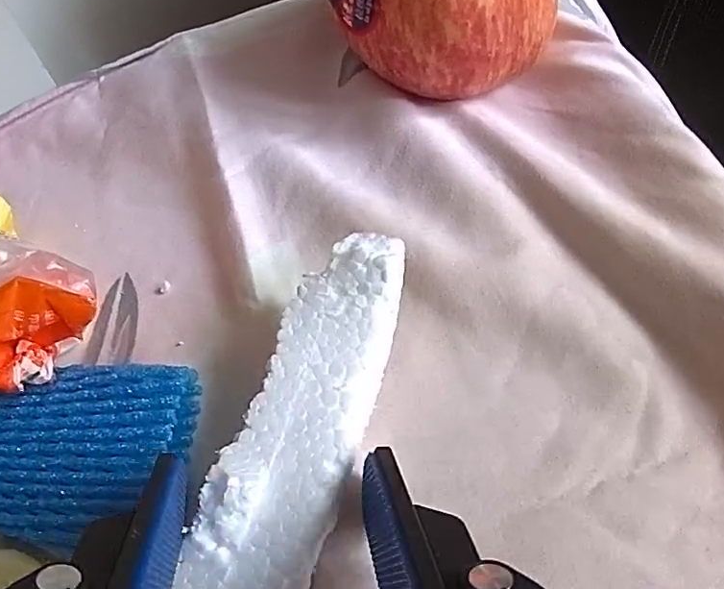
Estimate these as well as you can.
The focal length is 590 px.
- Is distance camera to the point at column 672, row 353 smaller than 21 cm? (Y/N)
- Y
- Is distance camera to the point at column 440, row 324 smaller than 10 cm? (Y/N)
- N
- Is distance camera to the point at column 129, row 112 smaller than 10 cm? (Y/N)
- N
